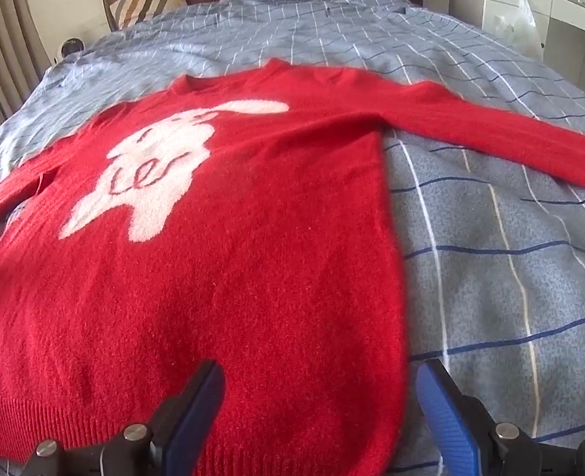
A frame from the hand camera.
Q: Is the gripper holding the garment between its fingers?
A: No, the gripper is open.
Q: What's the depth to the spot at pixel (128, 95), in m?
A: 0.472 metres.
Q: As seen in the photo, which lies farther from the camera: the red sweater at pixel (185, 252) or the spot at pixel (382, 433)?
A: The red sweater at pixel (185, 252).
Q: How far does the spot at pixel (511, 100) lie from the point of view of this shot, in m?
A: 0.320 metres.
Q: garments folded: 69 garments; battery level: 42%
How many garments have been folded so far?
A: So far, 69 garments have been folded.
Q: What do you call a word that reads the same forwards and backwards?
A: A word that reads the same in both directions is called a palindrome.
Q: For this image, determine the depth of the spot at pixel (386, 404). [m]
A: 0.122 metres.
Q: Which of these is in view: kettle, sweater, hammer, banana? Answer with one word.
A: Sweater
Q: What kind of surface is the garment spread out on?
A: It is lying on a bed covered with grey-blue fabric that has a pattern of lines.
